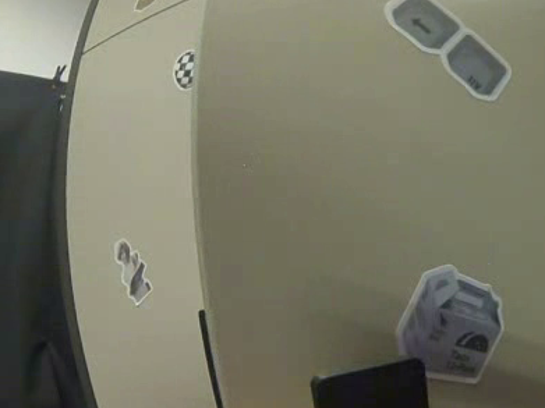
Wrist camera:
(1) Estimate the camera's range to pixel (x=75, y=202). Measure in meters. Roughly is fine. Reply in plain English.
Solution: Seen from the camera, pixel (x=75, y=202) lies at a depth of 0.42 m.
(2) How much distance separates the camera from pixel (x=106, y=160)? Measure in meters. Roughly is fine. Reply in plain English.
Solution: The depth of pixel (x=106, y=160) is 0.40 m.
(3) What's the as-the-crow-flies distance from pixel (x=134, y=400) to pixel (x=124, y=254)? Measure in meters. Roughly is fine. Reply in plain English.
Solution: The estimated distance from pixel (x=124, y=254) to pixel (x=134, y=400) is 0.15 m.
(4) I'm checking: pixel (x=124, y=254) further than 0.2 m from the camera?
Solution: yes
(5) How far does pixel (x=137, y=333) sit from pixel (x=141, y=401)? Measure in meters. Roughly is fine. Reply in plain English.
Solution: The estimated distance from pixel (x=137, y=333) to pixel (x=141, y=401) is 0.07 m.
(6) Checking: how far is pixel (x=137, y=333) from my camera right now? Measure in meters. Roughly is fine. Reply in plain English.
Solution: The estimated depth of pixel (x=137, y=333) from the camera is 0.36 m.
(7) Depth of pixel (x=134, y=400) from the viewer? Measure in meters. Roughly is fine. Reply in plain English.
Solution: The camera sees pixel (x=134, y=400) at a depth of 0.37 m.
